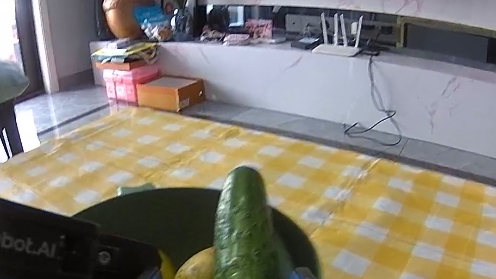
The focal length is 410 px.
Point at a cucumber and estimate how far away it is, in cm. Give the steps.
Location: (247, 260)
Opposite edges: (214, 271), (277, 271)
Apparent size = 277 - 214 = 63 px
Physical size: about 3.7 cm
Distance from the camera = focal length * physical size / apparent size = 410 * 3.7 / 63 = 24.1 cm
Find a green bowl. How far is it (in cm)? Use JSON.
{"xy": [171, 219], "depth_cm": 33.5}
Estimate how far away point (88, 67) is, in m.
2.810
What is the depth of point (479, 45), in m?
1.514
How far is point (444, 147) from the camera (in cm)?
153.8
